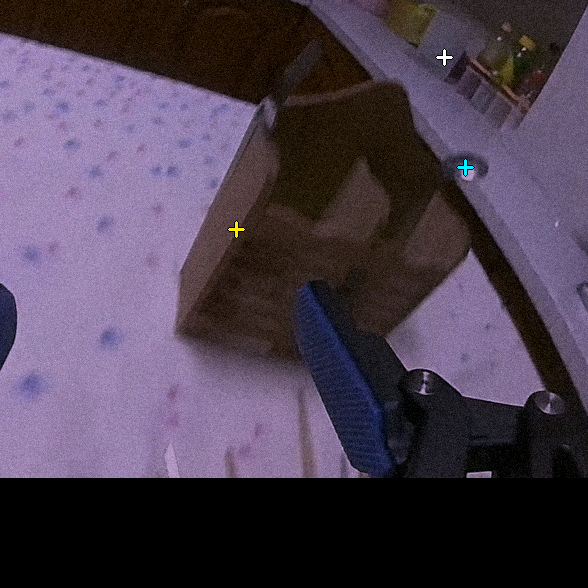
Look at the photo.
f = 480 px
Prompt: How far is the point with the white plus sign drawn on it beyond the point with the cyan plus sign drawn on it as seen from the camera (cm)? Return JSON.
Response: {"value_cm": 83.7}

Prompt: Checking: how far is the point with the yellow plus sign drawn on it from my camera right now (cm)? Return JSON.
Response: {"value_cm": 24.7}

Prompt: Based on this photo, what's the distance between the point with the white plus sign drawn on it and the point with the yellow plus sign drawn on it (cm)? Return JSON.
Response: {"value_cm": 110.2}

